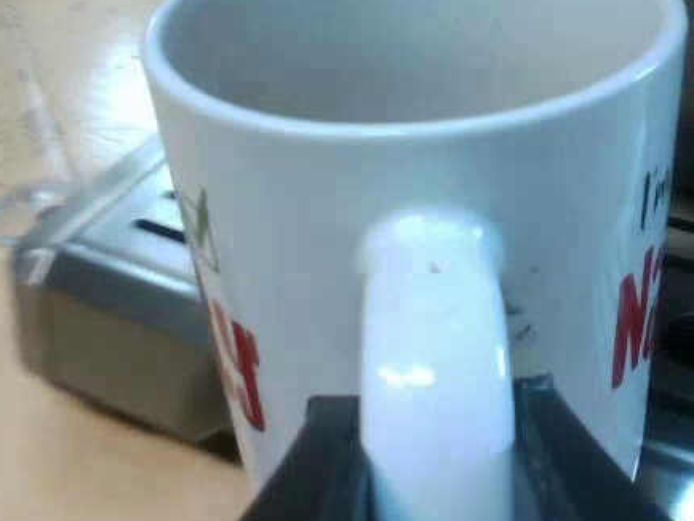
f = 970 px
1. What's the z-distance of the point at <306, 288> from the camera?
It's roughly 0.136 meters from the lens.
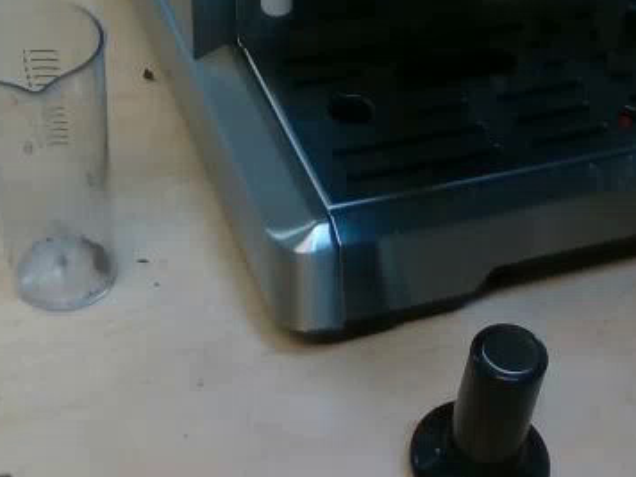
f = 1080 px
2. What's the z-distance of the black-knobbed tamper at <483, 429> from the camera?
It's roughly 0.349 meters from the lens.
